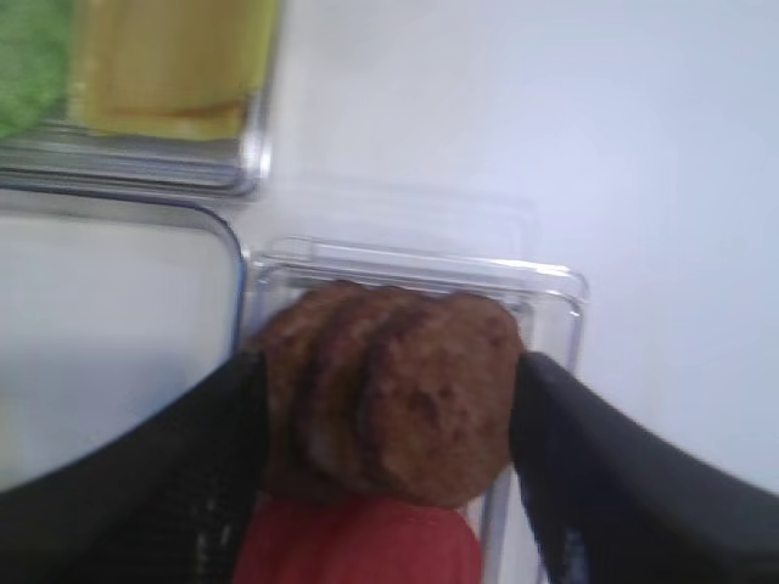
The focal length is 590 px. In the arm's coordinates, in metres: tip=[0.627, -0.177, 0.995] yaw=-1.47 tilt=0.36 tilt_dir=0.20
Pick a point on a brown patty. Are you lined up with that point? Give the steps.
Brown patty: at (436, 396)
Spot straight below the gripper: (399, 334)
Gap right in the image ≈ 0.015 m
Gap up in the image ≈ -0.025 m
Image right, in the arm's axes = (cos(yaw), sin(yaw)) = (cos(-1.47), sin(-1.47)) = (0.101, -0.995)
Image up, in the arm's axes = (-sin(yaw), cos(yaw)) = (0.995, 0.101)
Move = gap right × image right + gap up × image up = 0.015 × (0.101, -0.995) + (-0.025) × (0.995, 0.101) = (-0.023, -0.017) m
Target = tip + move = (0.627, -0.177) + (-0.023, -0.017) = (0.604, -0.194) m
Length of the move = √((-0.023)² + (-0.017)²) = 0.029 m
Lined up (within 0.02 m)? 0.029 ≥ 0.02, so no
